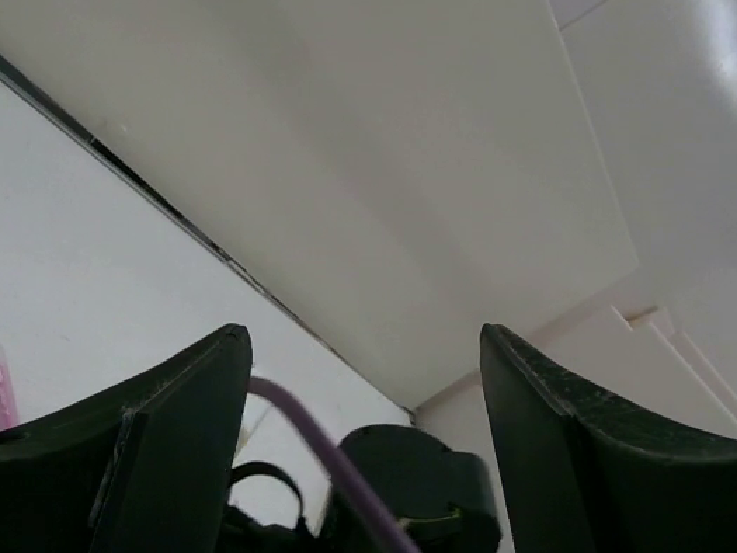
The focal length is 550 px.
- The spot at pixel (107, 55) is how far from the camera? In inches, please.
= 25.1
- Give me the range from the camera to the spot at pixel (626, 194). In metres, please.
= 0.953
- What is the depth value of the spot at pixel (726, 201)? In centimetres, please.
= 101.3
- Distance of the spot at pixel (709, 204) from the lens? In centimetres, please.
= 100.8
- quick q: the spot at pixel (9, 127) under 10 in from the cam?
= no
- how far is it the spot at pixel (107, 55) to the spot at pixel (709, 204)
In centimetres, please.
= 102.2
